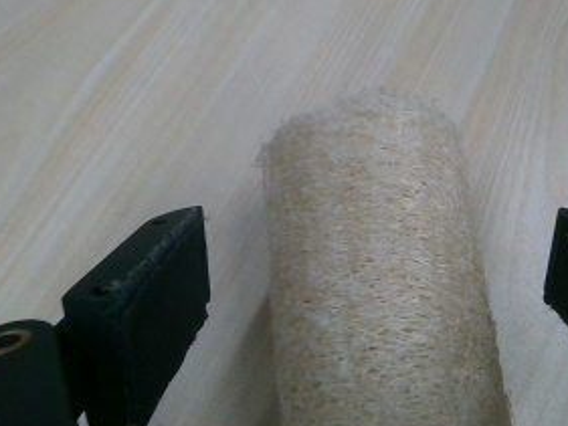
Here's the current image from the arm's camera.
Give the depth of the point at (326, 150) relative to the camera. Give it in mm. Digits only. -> 88
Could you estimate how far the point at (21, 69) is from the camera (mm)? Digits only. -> 163
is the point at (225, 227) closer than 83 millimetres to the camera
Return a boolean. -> false
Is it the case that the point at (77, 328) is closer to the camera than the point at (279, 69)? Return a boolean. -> true
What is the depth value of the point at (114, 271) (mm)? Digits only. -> 72
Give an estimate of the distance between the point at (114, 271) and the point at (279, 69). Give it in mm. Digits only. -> 103
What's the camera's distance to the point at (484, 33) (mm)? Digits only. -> 151
